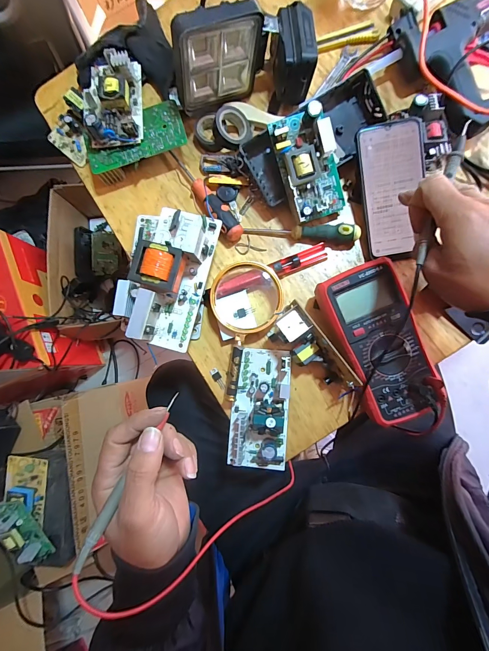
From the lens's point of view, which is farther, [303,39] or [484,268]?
[303,39]

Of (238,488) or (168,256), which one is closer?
(168,256)

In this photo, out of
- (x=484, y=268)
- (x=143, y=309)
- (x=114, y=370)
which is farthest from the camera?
(x=114, y=370)

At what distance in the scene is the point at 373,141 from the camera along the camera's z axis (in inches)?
14.72

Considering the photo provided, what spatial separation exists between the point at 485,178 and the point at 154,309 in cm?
45.3

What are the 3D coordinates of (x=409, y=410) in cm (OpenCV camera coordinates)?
(18.9, 9.7, 34.7)

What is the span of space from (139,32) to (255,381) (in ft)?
1.74

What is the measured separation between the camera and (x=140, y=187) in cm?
44.2

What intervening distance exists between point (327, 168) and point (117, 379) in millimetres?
868

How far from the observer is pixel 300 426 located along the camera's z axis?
0.39 m

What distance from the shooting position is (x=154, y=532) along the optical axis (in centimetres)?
23.3

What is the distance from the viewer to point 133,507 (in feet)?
0.75

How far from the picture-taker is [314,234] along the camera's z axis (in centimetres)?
39.6

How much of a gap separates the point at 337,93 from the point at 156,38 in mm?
276

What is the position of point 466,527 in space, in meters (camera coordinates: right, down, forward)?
(0.202, 0.184, 0.278)

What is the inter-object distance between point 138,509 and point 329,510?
274 millimetres

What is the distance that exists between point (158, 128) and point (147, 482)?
1.402 feet

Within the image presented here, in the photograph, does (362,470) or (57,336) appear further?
(57,336)

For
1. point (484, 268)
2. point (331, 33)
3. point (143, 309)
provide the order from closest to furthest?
1. point (484, 268)
2. point (143, 309)
3. point (331, 33)

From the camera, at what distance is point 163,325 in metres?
0.36

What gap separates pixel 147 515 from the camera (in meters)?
0.23

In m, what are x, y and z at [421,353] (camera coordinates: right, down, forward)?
(0.200, 0.032, 0.345)

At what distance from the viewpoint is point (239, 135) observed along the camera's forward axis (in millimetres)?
431
